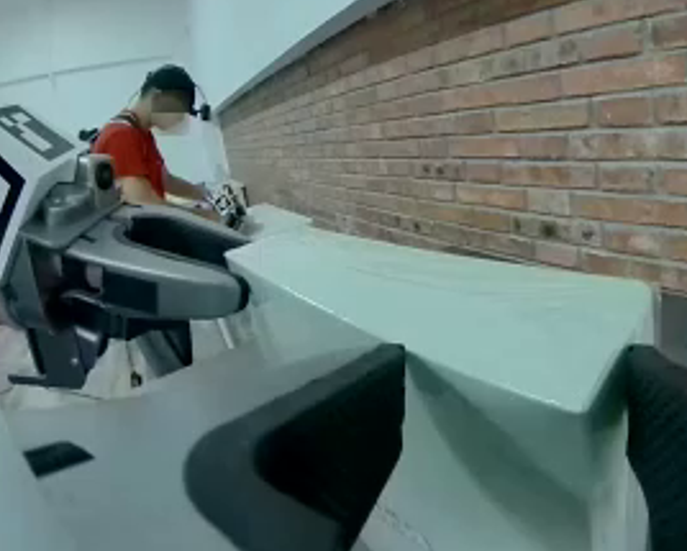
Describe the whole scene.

Grey and black gripper parts fill the left and lower edges of the view, with a pale green, smooth-topped surface between them. In the background, a person in a red shirt and dark cap looks down at something near their hands. A brick wall runs along the right, and the other walls are white.

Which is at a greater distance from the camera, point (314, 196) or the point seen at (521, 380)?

I think point (314, 196).

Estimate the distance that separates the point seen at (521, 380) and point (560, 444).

Roughly 18 mm in a straight line.

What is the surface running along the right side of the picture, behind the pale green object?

It is a brick wall with reddish-brown bricks.

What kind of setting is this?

Indoors, in a workspace or lab-like room.

